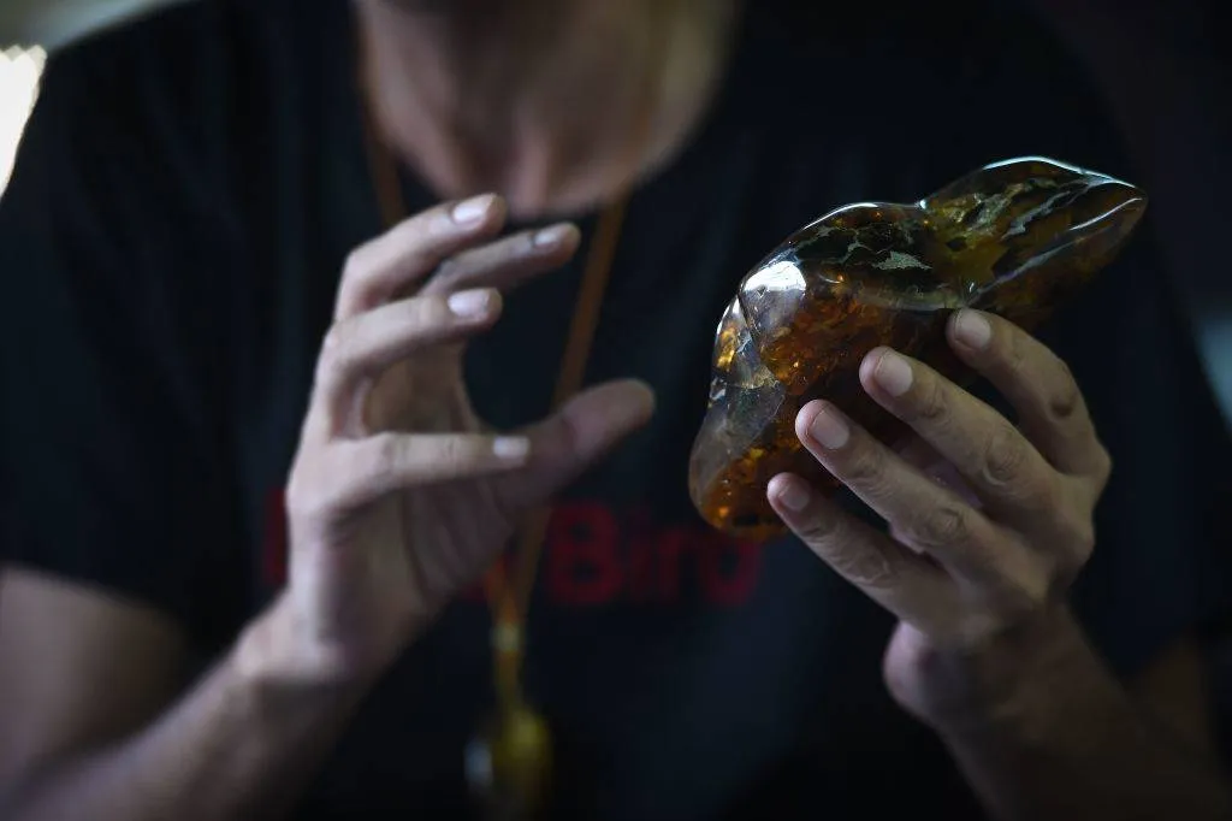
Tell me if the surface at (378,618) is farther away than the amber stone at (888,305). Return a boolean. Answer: true
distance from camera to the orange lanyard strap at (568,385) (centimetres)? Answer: 82.5 centimetres from the camera.
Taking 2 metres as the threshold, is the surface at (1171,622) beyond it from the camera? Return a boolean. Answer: false
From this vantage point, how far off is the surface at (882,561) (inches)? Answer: The camera is 25.1 inches from the surface at (882,561).
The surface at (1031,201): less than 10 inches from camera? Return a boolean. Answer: false
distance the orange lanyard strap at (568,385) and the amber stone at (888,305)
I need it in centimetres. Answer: About 27.1 centimetres, straight-line.
